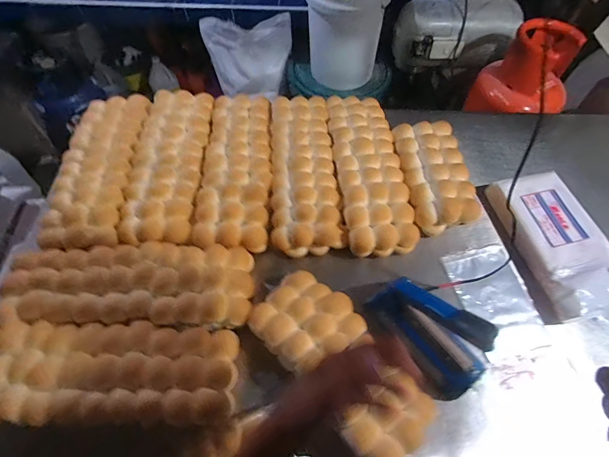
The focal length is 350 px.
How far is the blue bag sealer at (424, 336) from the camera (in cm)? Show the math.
Edges: (389, 282), (475, 383)
True span: about 21.2 cm
Apparent span = sqrt((475 - 389)^2 + (383 - 282)^2) = 133 px
Depth = focal length * true span / apparent span = 350 * 21.2 / 133 = 55.8 cm
